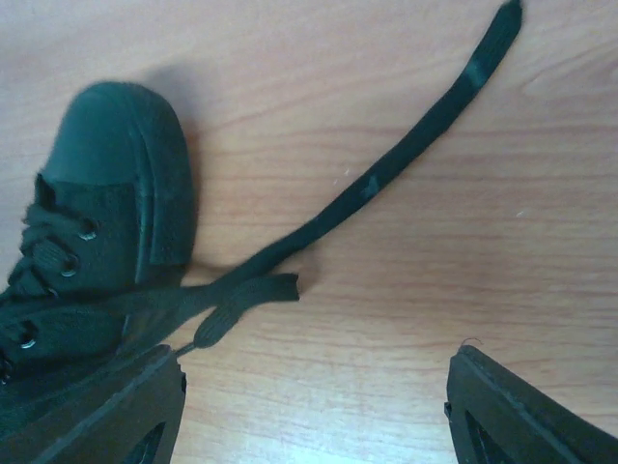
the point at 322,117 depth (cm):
17
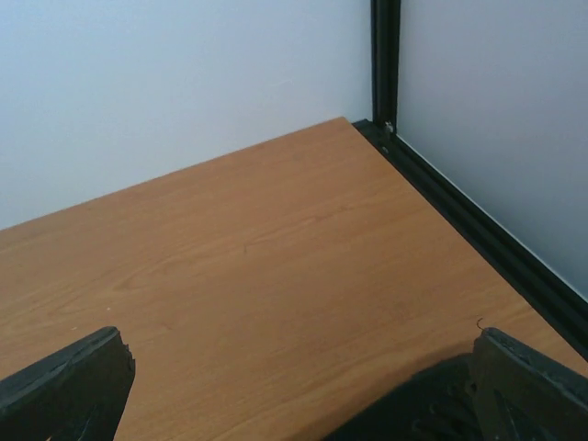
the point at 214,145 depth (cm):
53
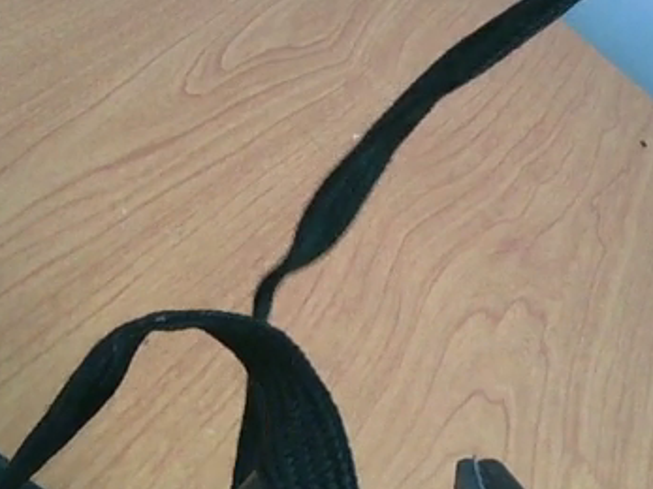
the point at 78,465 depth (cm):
21
